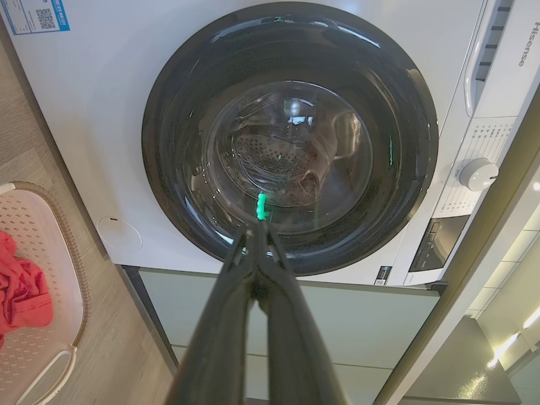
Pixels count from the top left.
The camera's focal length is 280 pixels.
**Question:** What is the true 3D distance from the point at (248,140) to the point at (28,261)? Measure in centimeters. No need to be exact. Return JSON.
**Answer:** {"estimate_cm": 41}

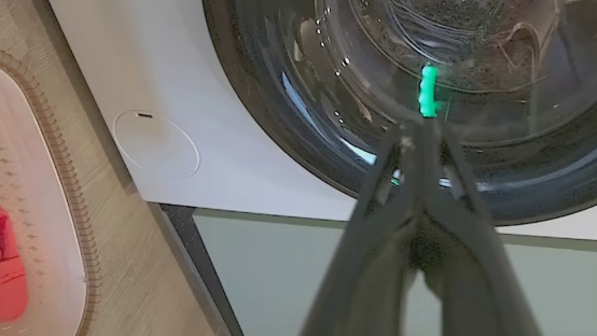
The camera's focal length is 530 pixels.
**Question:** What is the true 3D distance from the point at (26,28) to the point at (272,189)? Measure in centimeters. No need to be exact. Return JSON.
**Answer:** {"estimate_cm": 32}

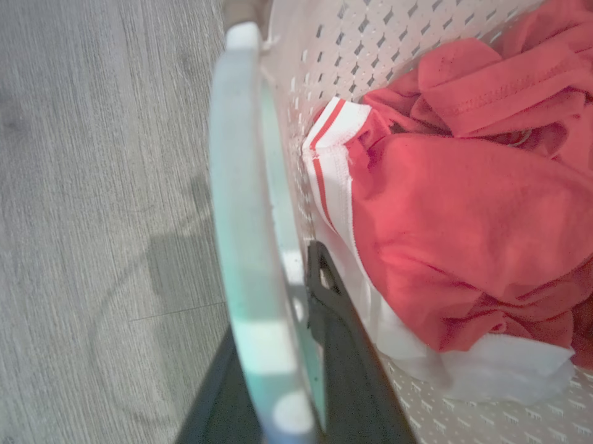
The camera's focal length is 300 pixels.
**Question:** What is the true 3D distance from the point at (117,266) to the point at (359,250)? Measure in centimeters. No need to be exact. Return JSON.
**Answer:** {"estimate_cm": 19}

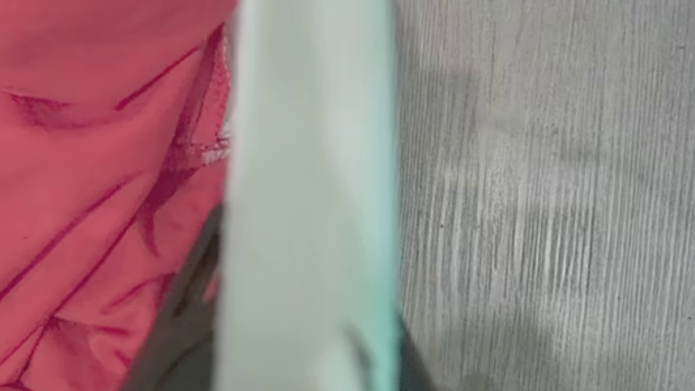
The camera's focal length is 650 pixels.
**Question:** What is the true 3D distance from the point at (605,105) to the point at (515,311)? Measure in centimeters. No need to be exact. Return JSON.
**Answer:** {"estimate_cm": 12}

